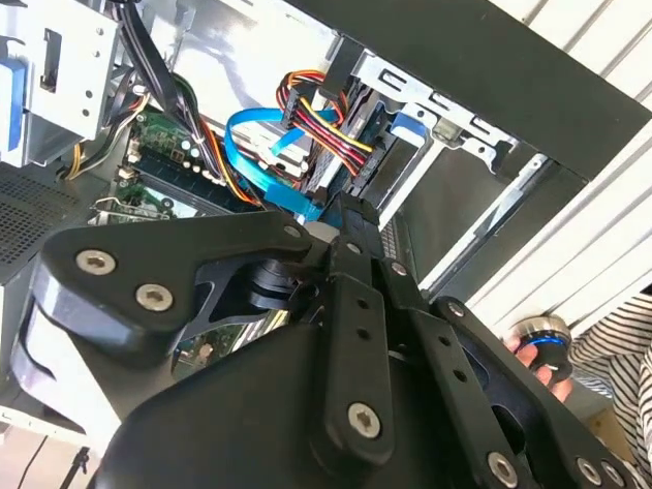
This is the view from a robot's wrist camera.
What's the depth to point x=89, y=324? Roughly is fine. Approximately 0.07 m.
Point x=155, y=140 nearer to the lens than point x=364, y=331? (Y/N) N
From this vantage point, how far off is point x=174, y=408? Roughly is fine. The camera is 0.06 m from point x=174, y=408.
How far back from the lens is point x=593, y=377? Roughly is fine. 0.78 m.
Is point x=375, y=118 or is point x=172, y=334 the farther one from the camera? Point x=375, y=118 is further.
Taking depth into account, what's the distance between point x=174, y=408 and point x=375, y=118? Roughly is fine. 0.18 m
